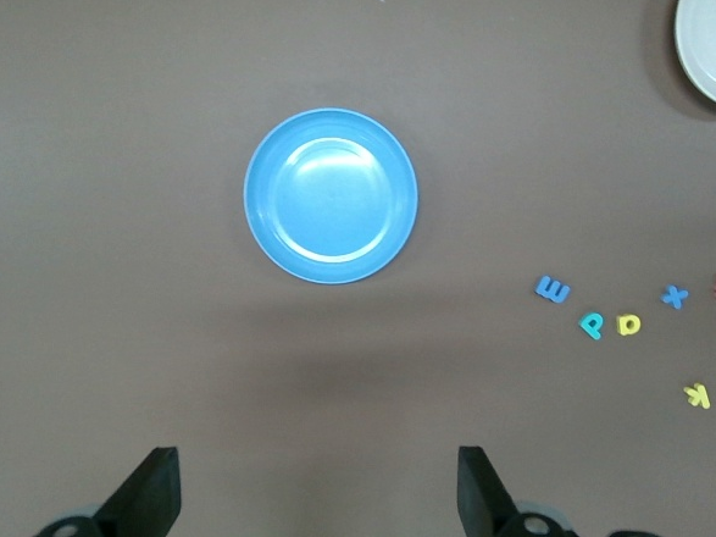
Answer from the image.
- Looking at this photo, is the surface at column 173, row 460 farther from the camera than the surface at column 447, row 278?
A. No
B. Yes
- A. No
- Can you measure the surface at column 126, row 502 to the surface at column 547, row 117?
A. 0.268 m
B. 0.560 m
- B. 0.560 m
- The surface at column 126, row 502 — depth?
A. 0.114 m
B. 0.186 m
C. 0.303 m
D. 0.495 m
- A. 0.114 m
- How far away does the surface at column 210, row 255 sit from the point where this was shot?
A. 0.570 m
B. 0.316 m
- A. 0.570 m
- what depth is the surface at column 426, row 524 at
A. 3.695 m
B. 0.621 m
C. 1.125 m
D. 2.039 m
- B. 0.621 m
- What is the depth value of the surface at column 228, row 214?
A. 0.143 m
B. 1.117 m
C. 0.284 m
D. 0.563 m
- D. 0.563 m
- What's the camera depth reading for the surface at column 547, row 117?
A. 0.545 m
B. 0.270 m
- A. 0.545 m
